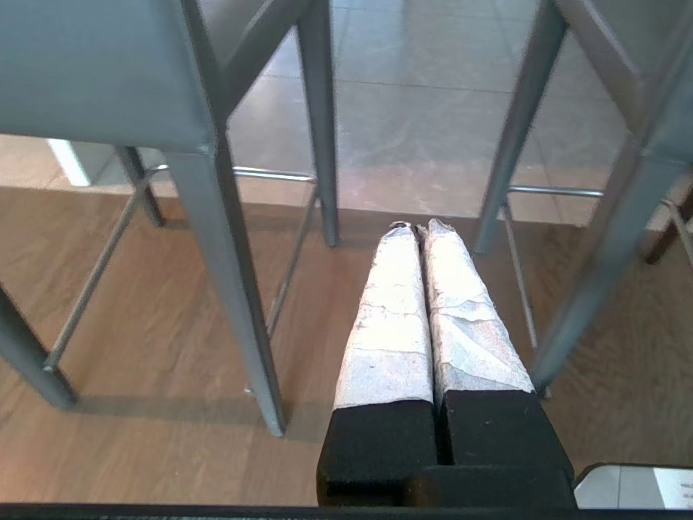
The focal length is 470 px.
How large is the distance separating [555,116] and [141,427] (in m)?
1.306

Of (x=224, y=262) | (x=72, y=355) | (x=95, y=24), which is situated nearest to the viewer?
(x=95, y=24)

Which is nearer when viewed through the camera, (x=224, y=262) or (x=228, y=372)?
(x=224, y=262)

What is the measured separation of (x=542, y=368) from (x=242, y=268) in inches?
15.44

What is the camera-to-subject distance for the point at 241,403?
2.562ft

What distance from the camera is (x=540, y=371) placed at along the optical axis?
0.590m

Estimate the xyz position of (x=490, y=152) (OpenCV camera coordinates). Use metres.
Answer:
(0.385, -0.286, 1.236)

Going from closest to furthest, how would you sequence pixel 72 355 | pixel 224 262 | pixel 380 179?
pixel 224 262
pixel 72 355
pixel 380 179

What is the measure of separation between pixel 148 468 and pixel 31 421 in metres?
0.214

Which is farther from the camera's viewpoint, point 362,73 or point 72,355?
point 362,73

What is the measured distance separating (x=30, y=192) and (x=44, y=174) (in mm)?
65

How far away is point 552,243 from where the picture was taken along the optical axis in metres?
1.016

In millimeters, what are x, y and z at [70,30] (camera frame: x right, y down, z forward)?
(-162, -136, 289)

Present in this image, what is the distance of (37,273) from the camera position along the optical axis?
3.161ft

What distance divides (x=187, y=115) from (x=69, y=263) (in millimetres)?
801

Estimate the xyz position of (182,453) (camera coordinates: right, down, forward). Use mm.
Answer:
(-250, 295, 730)

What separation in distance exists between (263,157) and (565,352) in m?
0.904

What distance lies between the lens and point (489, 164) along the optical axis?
47.35 inches

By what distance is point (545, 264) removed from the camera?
0.974 m

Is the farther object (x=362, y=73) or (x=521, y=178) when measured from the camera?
(x=362, y=73)

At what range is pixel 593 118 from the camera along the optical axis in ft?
4.419

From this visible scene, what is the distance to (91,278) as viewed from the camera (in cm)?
78.8

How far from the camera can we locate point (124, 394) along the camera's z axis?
79.3 centimetres
